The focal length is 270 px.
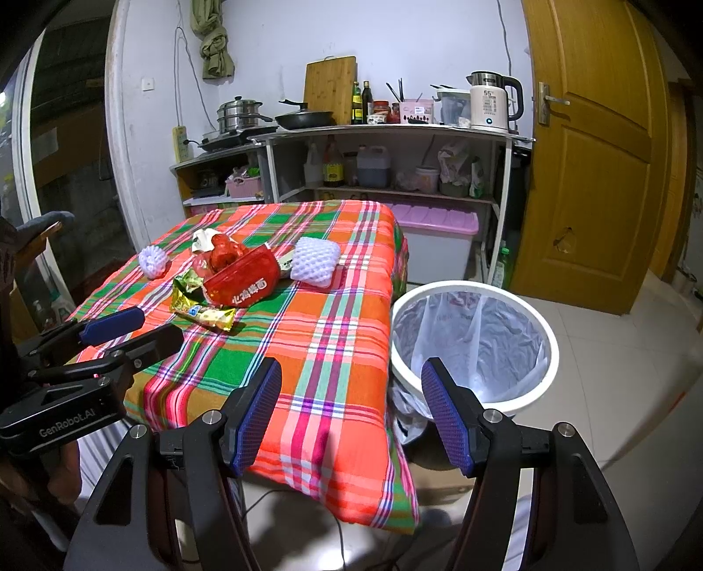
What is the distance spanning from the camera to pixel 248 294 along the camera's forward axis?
1.027ft

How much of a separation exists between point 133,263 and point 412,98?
121.4 centimetres

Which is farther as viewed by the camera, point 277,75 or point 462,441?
point 277,75

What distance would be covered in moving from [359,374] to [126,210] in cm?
167.1

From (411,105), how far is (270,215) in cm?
81.7

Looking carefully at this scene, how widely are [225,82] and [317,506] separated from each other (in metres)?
2.279

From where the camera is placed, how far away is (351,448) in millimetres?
175

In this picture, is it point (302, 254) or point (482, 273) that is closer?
point (302, 254)

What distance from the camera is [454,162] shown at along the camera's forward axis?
104.1 cm

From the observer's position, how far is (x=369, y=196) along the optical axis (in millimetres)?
1363

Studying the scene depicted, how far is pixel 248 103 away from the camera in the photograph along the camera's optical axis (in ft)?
3.630

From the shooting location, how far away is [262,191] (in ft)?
3.850

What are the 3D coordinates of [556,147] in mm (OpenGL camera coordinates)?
(809, 578, -707)

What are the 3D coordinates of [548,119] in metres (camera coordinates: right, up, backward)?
(0.766, 0.675, -0.655)

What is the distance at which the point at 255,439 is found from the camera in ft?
0.263

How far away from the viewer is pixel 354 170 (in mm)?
1311

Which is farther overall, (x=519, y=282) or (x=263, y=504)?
(x=519, y=282)

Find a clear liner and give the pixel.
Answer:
(479, 347)
